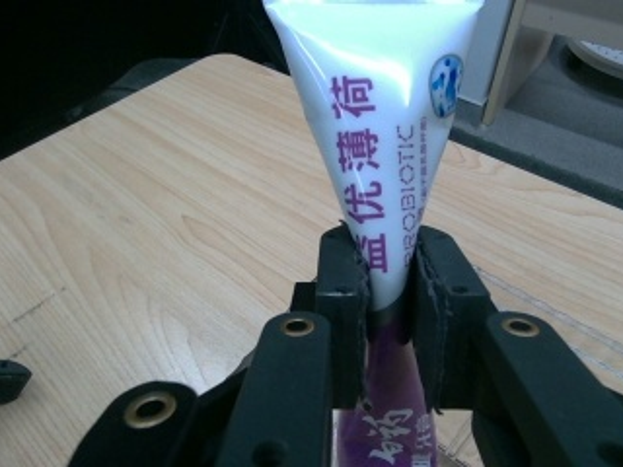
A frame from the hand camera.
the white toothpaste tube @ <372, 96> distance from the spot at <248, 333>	18.2 centimetres
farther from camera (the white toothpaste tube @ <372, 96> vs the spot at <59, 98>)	The spot at <59, 98>
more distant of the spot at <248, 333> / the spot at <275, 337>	The spot at <248, 333>
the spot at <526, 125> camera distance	130.3 centimetres
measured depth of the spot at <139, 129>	36.6 centimetres
